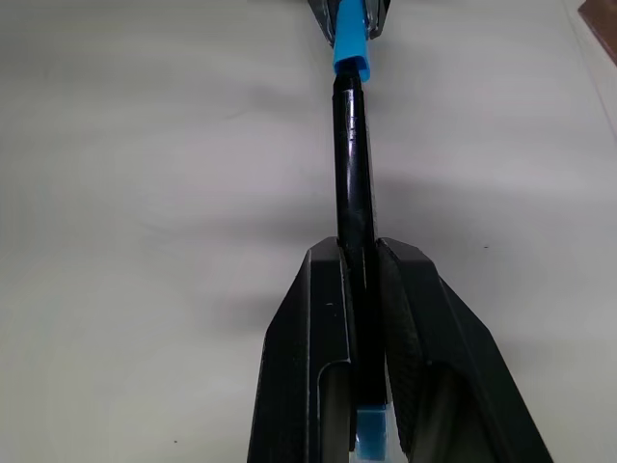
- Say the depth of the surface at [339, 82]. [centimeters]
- It's roughly 10.7 cm from the lens.
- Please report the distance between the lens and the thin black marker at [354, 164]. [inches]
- Its depth is about 3.9 in.
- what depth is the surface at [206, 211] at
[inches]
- The camera is 7.0 in from the surface at [206, 211].
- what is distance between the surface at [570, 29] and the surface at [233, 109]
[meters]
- I get 0.297 m.
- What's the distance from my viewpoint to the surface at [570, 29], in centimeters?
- Around 31.0 cm.
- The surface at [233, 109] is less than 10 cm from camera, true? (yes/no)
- No.
